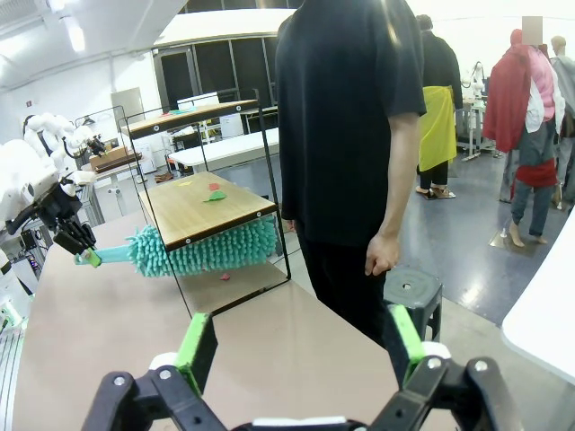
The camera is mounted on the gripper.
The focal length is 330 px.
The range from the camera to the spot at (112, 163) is 217.0 cm.
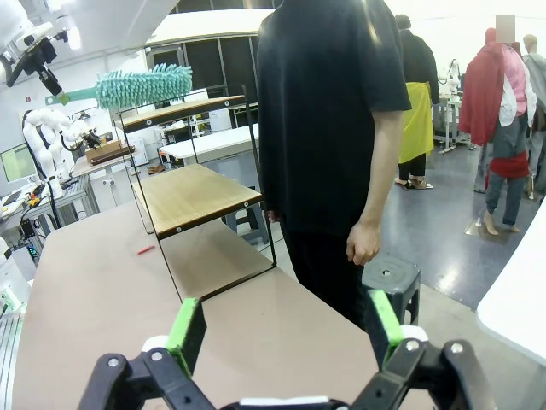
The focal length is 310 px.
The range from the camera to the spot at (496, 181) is 173.6 cm.
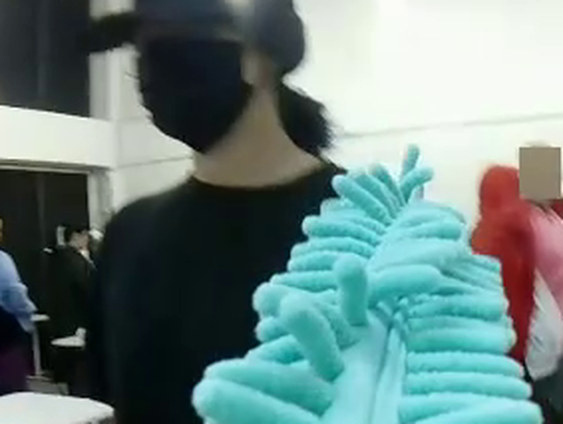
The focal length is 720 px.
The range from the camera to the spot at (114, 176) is 820.7 cm.
